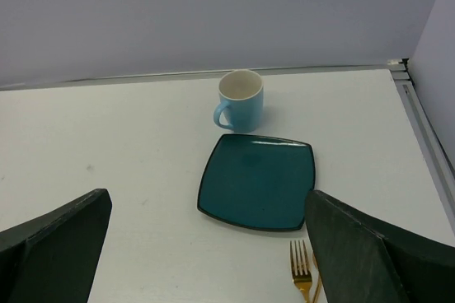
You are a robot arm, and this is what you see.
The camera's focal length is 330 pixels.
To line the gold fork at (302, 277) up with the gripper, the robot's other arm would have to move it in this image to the left.
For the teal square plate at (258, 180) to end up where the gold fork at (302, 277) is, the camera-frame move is 4.6 centimeters to the right, 12.7 centimeters down and 10.0 centimeters back.
